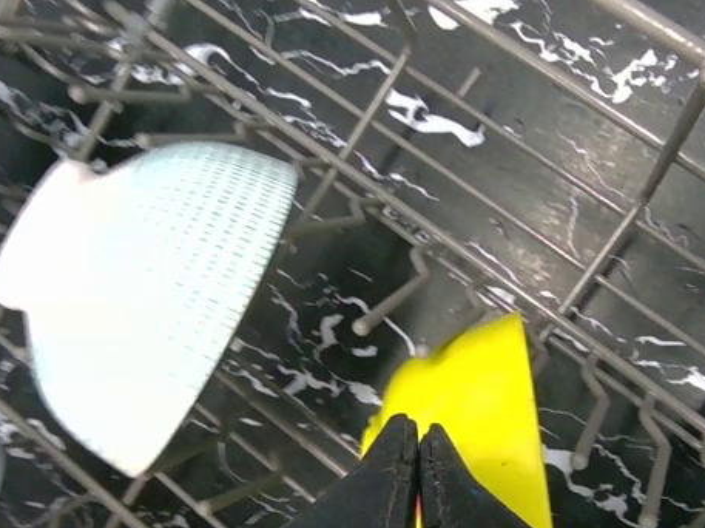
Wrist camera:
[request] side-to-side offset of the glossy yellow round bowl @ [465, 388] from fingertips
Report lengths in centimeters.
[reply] 1.2 cm to the right
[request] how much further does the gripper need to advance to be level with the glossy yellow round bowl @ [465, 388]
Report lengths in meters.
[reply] 0.023 m
